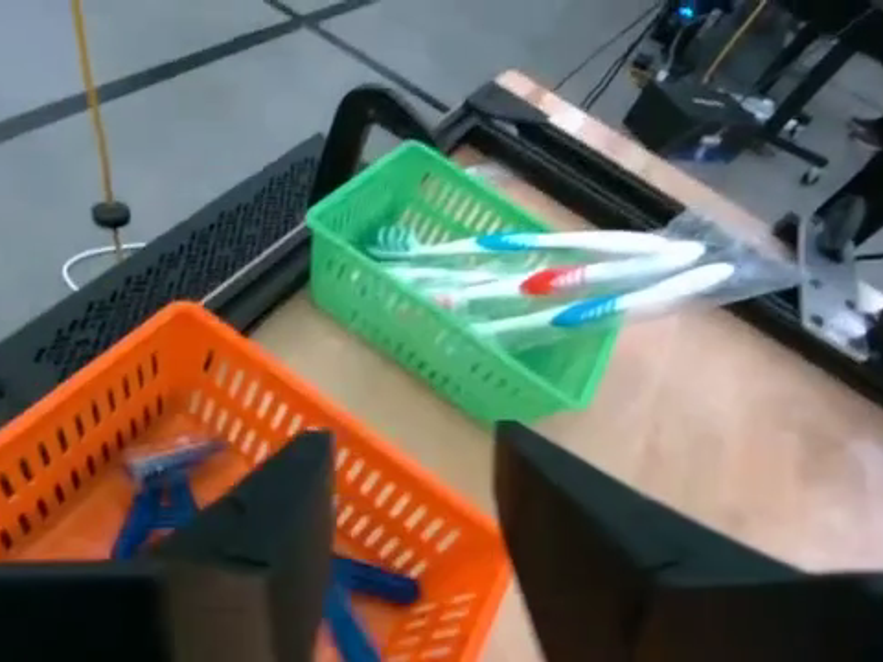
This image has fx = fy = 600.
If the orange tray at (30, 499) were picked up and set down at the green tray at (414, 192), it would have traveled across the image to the right.
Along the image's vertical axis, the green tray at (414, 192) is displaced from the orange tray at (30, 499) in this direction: up.
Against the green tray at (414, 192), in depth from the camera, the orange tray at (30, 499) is closer.
